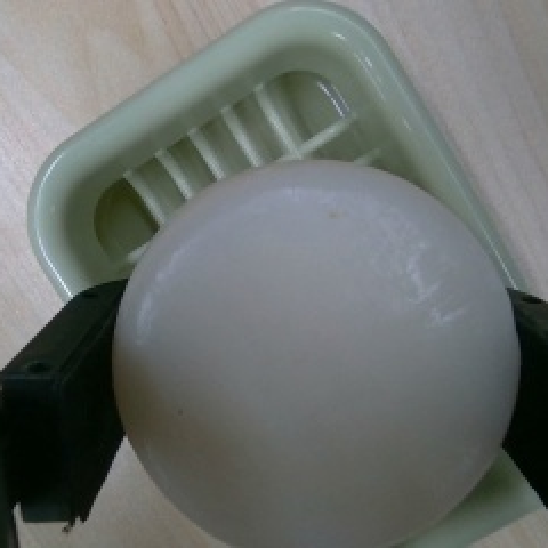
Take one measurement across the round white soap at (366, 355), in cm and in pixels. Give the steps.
True size: about 6.2 cm
Edges: (115, 355), (517, 355)
Size in pixels = 517 - 115 = 402 px
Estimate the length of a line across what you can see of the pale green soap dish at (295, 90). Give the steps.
True size: about 7.9 cm
Edges: (53, 153), (446, 143)
Size in pixels = sqrt((446 - 53)^2 + (153 - 143)^2) = 393 px
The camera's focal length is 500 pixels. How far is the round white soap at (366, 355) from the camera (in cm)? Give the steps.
Distance from the camera = focal length * true size / size in pixels = 500 * 6.2 / 402 = 7.7 cm
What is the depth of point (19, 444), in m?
0.067
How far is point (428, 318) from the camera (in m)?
0.071
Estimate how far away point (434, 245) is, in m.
0.072
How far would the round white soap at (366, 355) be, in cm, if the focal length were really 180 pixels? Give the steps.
Distance from the camera = focal length * true size / size in pixels = 180 * 6.2 / 402 = 2.8 cm
